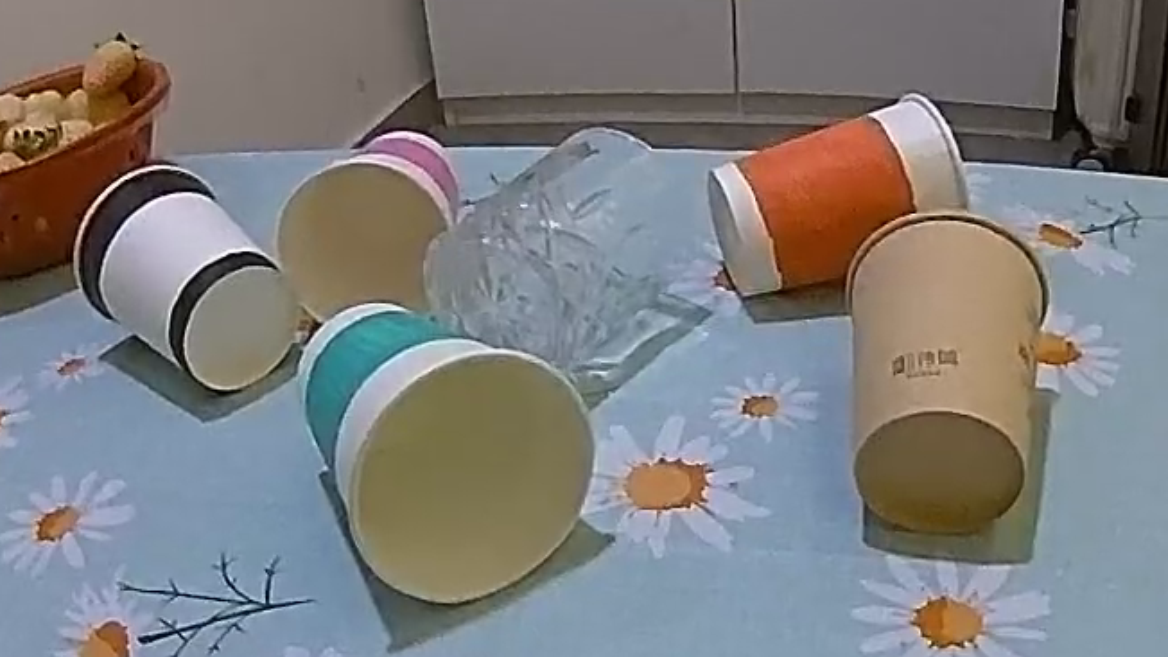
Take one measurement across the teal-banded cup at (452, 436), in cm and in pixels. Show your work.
Real size ≈ 7.3 cm
Endpoints: (336, 482), (575, 389)
Size in pixels = √((575 - 336)² + (482 - 389)²) = 256 px
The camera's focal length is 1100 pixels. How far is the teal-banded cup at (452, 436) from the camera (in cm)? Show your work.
Distance from the camera = focal length × real size / size in pixels = 1100 × 7.3 / 256 = 31.4 cm
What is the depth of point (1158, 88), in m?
1.202
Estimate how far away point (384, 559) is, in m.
0.300
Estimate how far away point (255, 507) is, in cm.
36.4
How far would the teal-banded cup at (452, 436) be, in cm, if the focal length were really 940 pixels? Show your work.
Distance from the camera = focal length × real size / size in pixels = 940 × 7.3 / 256 = 26.8 cm
